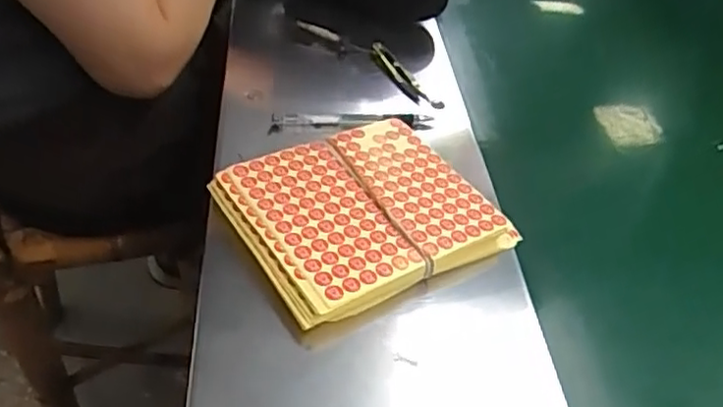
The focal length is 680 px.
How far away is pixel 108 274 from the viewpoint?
4.315ft

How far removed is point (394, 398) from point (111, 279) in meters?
1.028

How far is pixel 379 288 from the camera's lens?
1.555 feet

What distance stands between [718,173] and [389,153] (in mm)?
1392

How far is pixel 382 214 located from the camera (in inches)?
20.33

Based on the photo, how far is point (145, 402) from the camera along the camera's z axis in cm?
124.2

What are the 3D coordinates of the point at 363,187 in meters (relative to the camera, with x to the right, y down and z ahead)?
(0.002, -0.013, 0.540)

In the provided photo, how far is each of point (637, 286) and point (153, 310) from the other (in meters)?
1.297

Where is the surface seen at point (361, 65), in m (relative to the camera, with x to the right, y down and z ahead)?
(0.001, -0.153, 0.744)

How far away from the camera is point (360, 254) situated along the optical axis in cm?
48.4

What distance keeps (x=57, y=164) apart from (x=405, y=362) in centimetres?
45.0

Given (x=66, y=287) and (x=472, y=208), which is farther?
(x=66, y=287)

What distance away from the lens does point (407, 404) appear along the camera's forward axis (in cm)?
43.1

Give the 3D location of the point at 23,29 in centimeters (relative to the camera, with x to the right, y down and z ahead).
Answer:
(-29.0, -14.9, 58.4)

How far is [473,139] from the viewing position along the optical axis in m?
1.600

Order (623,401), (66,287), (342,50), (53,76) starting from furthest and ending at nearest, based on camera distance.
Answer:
1. (623,401)
2. (66,287)
3. (342,50)
4. (53,76)

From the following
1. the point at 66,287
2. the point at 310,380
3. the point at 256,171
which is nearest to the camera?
the point at 310,380

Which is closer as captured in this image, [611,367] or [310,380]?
[310,380]

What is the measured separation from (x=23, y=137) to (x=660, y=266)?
1675mm

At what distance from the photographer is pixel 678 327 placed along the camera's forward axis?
71.51 inches

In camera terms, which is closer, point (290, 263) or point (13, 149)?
point (290, 263)

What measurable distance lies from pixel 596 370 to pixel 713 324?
408 mm

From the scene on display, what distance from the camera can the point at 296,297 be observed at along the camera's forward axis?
460mm
